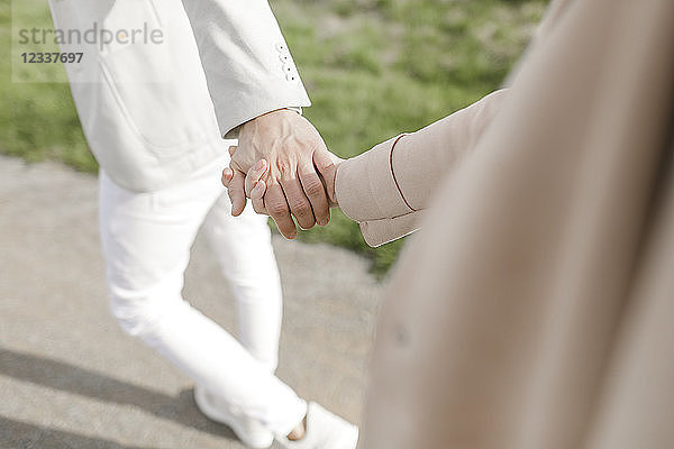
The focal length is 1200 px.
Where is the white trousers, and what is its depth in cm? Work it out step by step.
Location: (160, 286)
Opposite edges: (103, 172), (288, 432)
Apparent size = sqrt((288 - 103)^2 + (432 - 172)^2) = 319 px
Actual size ≈ 63.0 cm
Depth = focal length * actual size / apparent size = 1200 * 63.0 / 319 = 237.0 cm
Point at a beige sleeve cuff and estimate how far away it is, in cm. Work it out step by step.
Location: (370, 185)
Opposite edges: (370, 150), (371, 219)
Apparent size = sqrt((371 - 370)^2 + (219 - 150)^2) = 69 px
Actual size ≈ 9.9 cm
Depth = focal length * actual size / apparent size = 1200 * 9.9 / 69 = 172.2 cm
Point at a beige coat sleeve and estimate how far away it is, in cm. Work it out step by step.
Location: (409, 171)
Opposite edges: (351, 218), (503, 92)
Apparent size = sqrt((503 - 351)^2 + (218 - 92)^2) = 197 px
Actual size ≈ 28.0 cm
Depth = focal length * actual size / apparent size = 1200 * 28.0 / 197 = 170.6 cm
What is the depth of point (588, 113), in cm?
118.7
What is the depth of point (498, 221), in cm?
119.8
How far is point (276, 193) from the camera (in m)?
1.86
